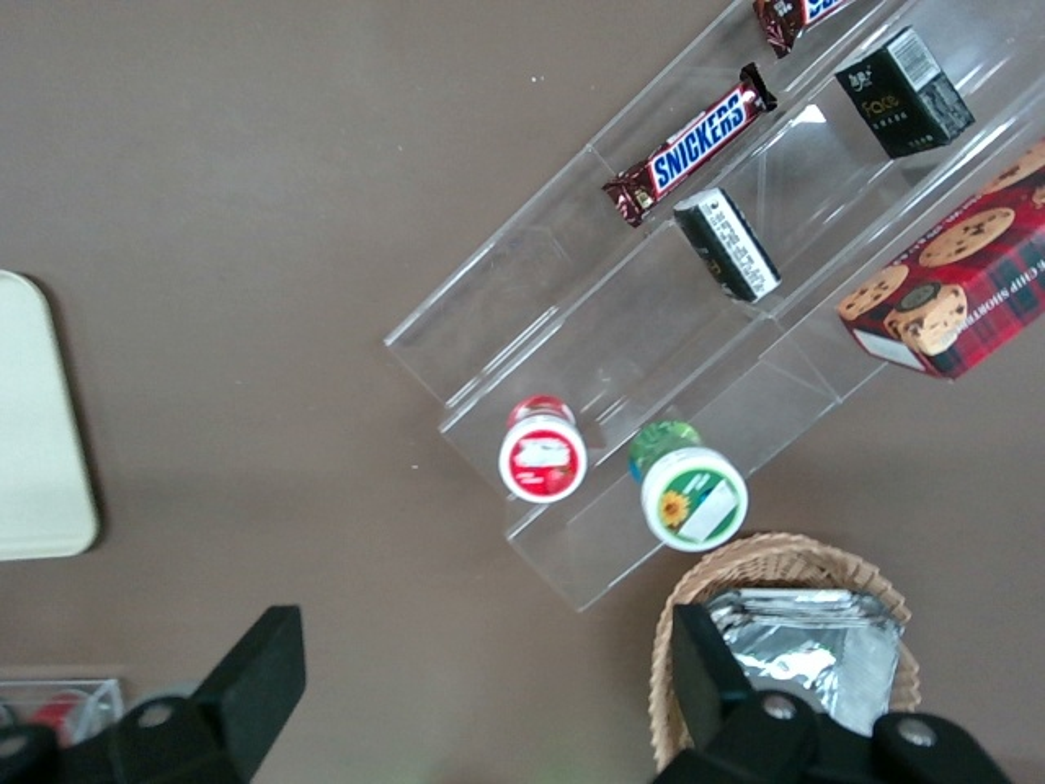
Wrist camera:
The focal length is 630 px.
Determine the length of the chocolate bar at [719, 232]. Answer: About 7.7 cm
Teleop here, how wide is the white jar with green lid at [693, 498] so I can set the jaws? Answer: About 5.2 cm
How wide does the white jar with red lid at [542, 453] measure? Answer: About 5.2 cm
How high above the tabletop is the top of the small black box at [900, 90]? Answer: About 14.6 cm
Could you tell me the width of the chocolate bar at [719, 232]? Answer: About 3.3 cm
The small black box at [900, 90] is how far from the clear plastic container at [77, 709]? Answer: About 85.2 cm
